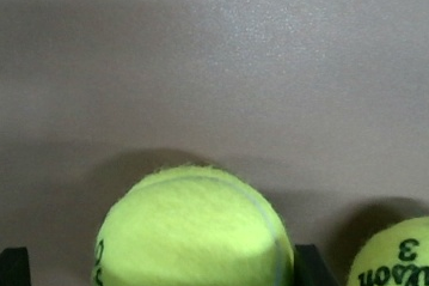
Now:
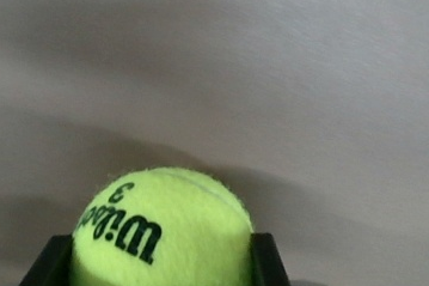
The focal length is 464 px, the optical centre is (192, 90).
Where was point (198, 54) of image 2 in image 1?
[407, 101]
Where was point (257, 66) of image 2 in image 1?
out of view
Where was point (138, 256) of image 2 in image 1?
out of view
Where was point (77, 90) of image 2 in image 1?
[301, 154]
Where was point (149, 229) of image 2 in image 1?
out of view
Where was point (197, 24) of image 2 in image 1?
[403, 74]
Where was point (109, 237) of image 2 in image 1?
out of view
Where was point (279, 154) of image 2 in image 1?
out of view
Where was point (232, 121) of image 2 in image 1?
out of view
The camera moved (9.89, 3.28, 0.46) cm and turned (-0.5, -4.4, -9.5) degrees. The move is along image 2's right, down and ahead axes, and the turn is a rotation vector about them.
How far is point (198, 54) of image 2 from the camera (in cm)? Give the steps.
Match in image 1: (407, 101)
Lens distortion: small
With the camera's turn undone = (407, 101) rotated by (0.5, 4.4, 9.5) degrees = (447, 137)
Disparity in x = 447 − 198 = 249 px
Pixels from centre = 447 − 192 = 255 px
Depth = (focal length × move right − pixels from centre × move ahead) / disparity = (464 × 9.89 − 255 × 0.46) / 249 = (4588.96 − 117.3) / 249 = 4471.66 / 249 = 18.0 cm
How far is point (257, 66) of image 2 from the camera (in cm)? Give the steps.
Match in image 1: out of view, so can't triangulate
Estimated depth ≈ 18.0 cm
